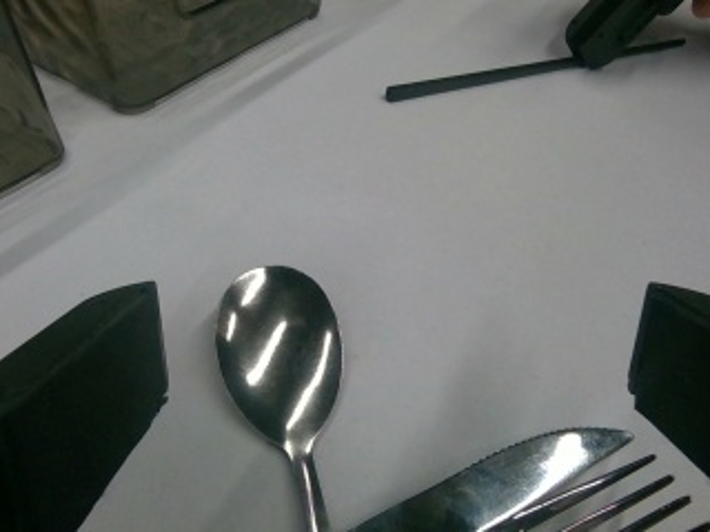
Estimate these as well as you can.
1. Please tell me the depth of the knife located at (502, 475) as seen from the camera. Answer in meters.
0.125 meters, roughly.
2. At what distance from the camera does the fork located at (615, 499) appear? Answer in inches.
It's about 5.0 inches away.
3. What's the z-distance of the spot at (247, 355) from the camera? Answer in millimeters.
The spot at (247, 355) sits about 132 millimeters away.
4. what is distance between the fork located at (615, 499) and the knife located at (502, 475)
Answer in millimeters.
That's roughly 32 millimeters.
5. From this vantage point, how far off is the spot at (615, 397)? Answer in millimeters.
Roughly 149 millimeters.
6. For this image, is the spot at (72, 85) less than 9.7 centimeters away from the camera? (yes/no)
No.
